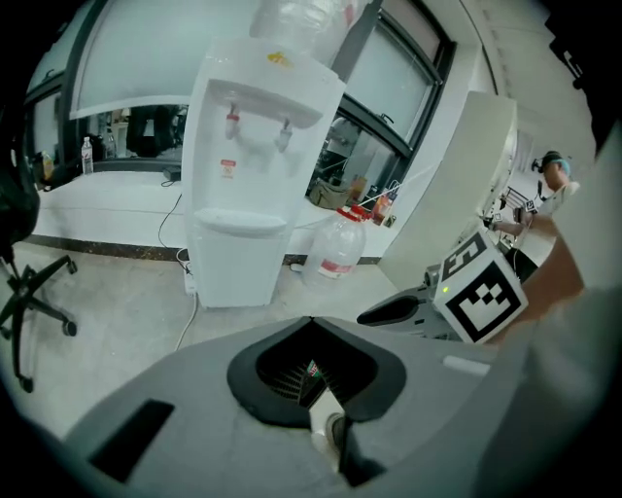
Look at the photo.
the spot at 338,272 distance from lens = 73 cm
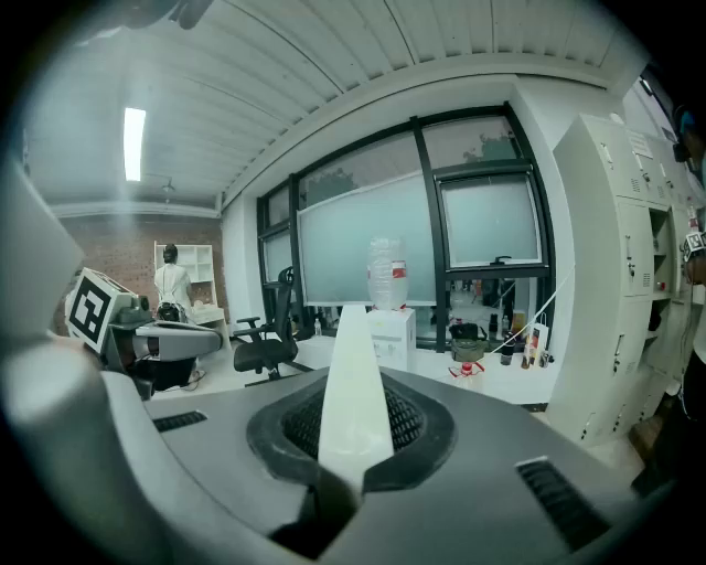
the spot at 489,153 distance from lens = 101 cm
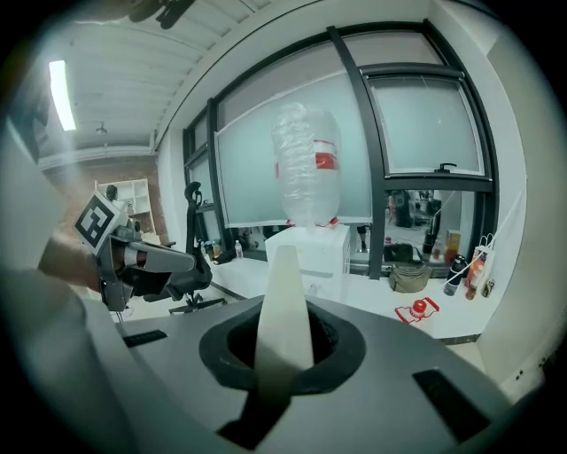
the spot at 246,137 distance from lens = 123 cm
